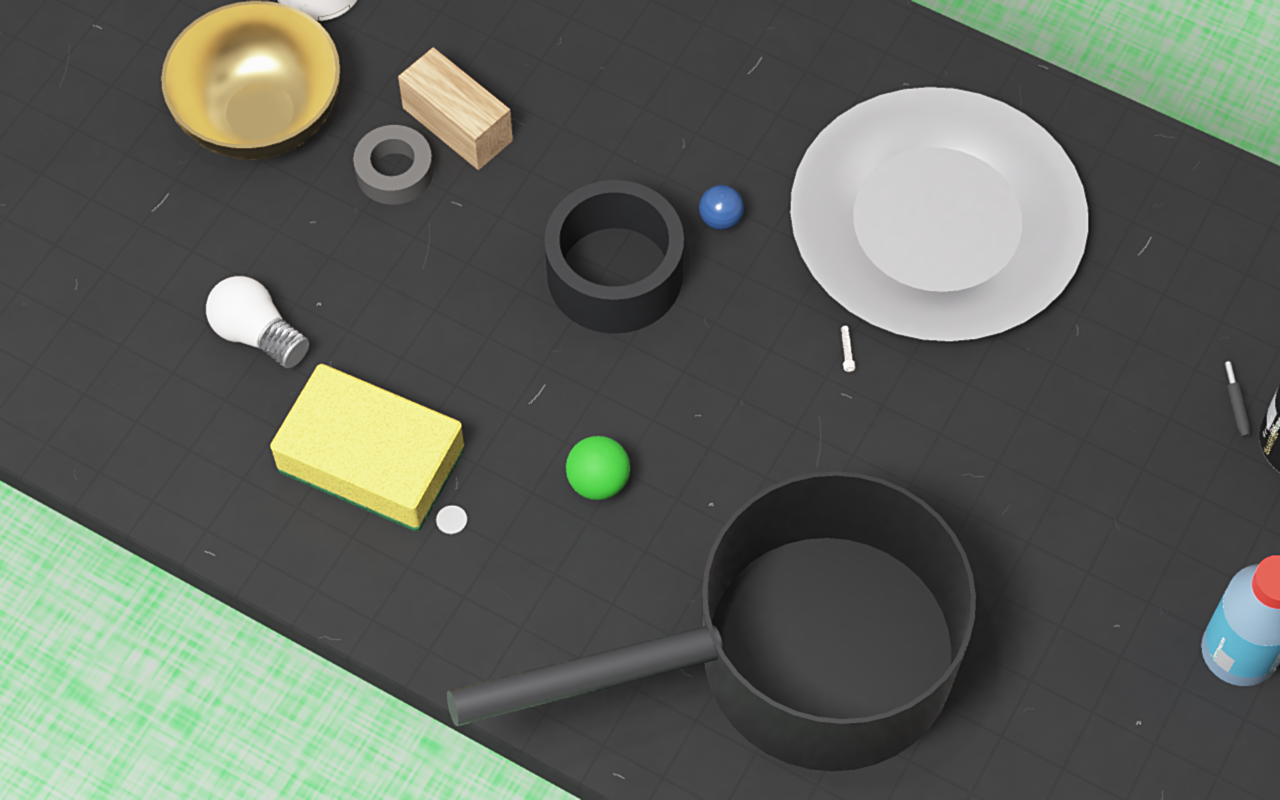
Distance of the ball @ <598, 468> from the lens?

~1.67 m

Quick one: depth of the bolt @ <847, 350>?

~1.75 m

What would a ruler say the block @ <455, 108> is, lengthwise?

~0.09 m

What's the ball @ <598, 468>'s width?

~0.04 m

